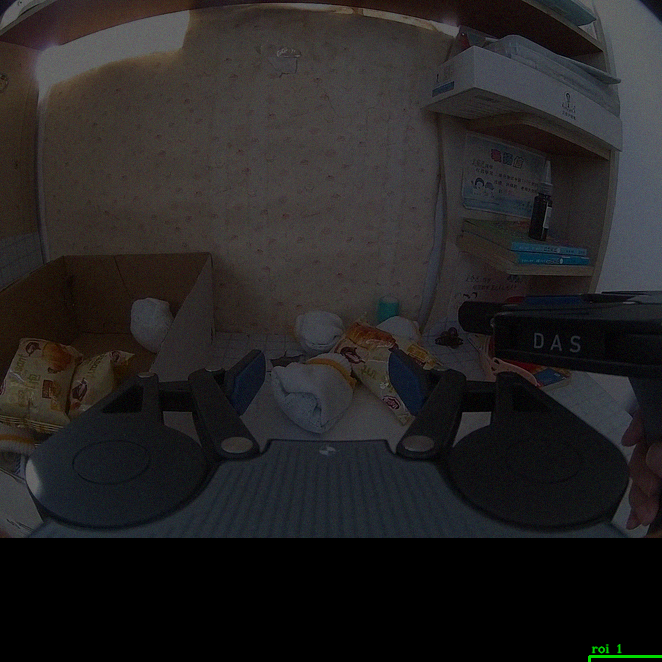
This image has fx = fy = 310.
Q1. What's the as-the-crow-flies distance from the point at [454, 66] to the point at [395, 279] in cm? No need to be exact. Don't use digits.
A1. twenty-seven centimetres

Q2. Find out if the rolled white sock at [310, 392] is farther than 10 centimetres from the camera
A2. yes

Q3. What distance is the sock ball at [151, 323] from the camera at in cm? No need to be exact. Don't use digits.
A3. thirty centimetres

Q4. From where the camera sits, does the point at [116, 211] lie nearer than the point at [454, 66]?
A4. no

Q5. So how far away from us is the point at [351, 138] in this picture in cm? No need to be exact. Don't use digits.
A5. thirty-three centimetres

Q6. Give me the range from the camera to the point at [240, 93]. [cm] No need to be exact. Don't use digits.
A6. thirty centimetres

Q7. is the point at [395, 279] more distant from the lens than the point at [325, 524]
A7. yes

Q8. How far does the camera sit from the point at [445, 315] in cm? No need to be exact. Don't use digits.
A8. forty centimetres

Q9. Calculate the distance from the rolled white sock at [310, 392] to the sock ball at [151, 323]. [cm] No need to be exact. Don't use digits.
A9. twenty centimetres

